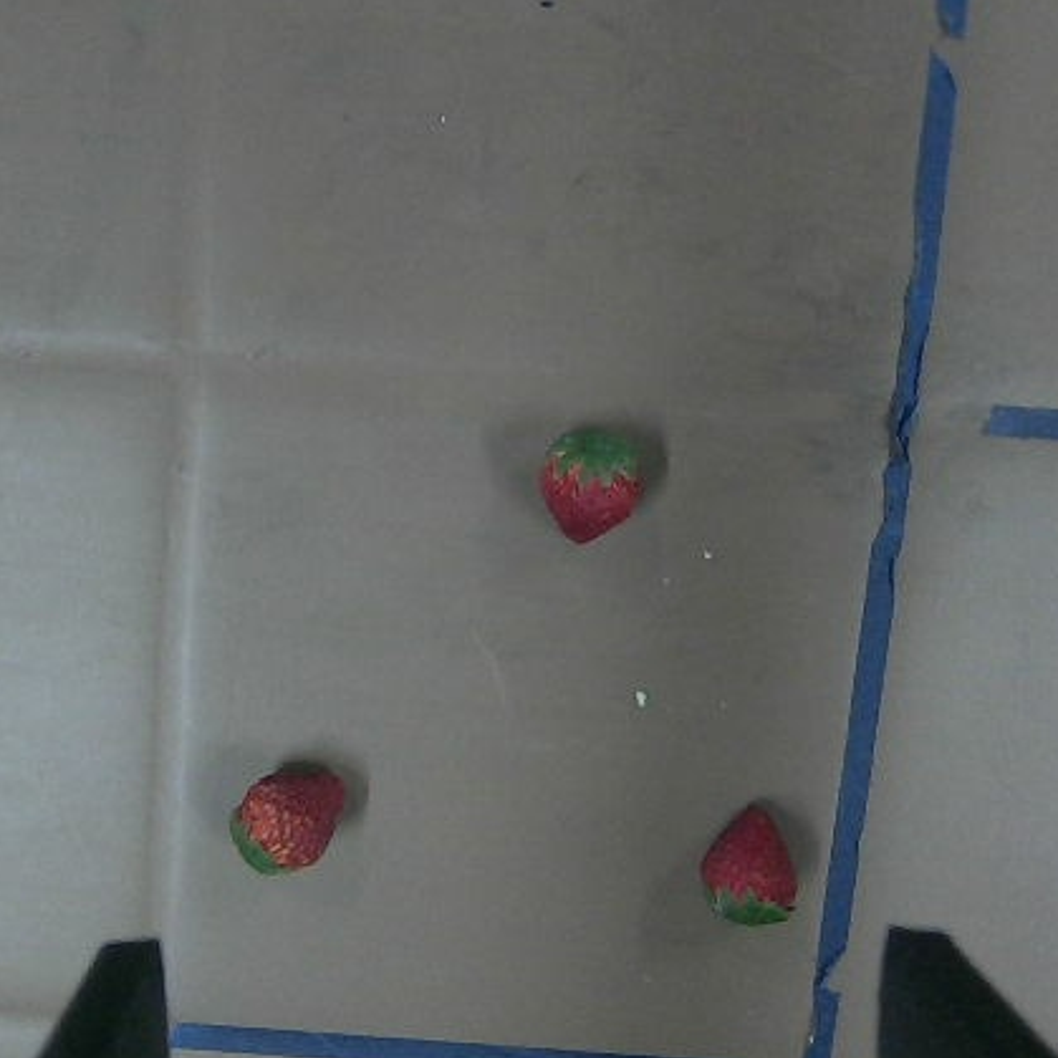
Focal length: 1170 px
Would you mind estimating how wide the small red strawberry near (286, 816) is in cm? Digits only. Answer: 2.9
